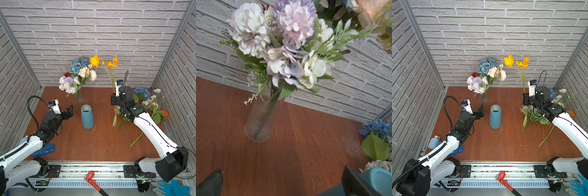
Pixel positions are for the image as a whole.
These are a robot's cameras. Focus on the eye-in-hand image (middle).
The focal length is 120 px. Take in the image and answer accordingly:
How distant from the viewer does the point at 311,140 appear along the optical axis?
0.454m

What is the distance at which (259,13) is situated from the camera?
132 millimetres

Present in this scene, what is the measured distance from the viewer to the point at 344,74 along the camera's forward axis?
0.581 m

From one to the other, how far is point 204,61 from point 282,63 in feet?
1.385

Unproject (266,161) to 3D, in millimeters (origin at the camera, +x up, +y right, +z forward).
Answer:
(-161, -75, 317)

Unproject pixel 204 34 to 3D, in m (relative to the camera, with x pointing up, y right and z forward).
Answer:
(0.198, -0.297, 0.384)

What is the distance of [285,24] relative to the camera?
0.129 meters

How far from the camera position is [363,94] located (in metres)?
0.669

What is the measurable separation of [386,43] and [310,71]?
0.505 feet

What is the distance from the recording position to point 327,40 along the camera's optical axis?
0.162 metres

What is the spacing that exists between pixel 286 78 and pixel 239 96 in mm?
354

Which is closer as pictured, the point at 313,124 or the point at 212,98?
the point at 212,98

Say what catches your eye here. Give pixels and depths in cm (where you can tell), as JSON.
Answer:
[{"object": "teal vase", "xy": [384, 186], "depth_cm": 16.3}, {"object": "ribbed glass vase", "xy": [259, 126]}]

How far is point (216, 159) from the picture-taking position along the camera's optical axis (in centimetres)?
26.4

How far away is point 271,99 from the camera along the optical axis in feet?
0.995

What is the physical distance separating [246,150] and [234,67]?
305 mm

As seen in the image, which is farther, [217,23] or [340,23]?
[217,23]

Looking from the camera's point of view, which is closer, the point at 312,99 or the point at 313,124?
the point at 313,124
